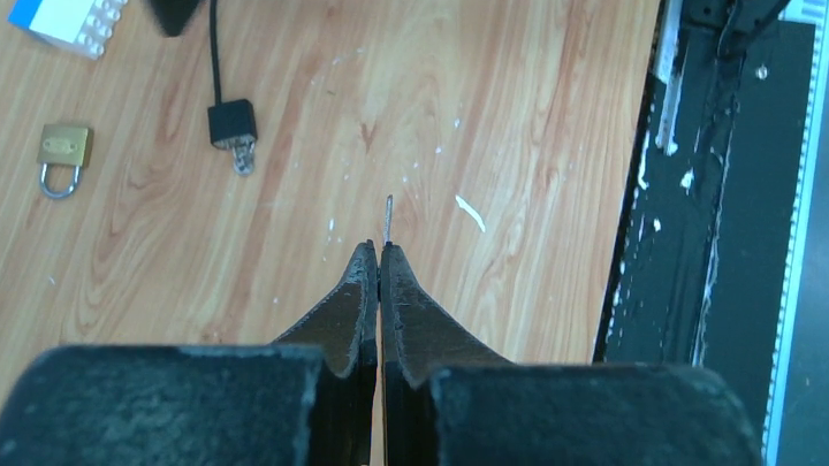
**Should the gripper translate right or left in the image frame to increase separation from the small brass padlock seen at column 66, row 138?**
Right.

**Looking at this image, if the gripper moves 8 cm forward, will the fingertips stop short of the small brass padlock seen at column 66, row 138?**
Yes.

